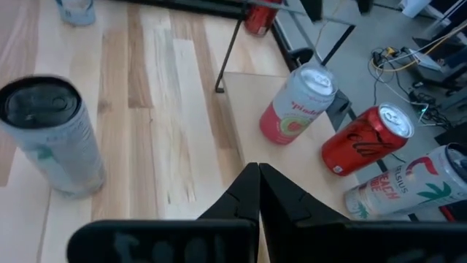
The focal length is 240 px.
### What's the depth to the black-topped can @ column 44, row 117? (in inches) Return JSON.
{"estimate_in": 7.0}

### Would a 1 in slot accommodate the pink can @ column 303, row 98 widthwise? Return JSON.
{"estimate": false}

### What width must the gripper clear to close on the red cola can @ column 376, row 134? (in inches) Return JSON.
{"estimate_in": 2.4}

### I'd like the real length of the pink can @ column 303, row 98, please. (in inches) Return JSON.
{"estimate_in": 5.2}

### How long would the red cola can @ column 376, row 134 be if I held it up to a ruler? (in inches) Return JSON.
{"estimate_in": 5.1}

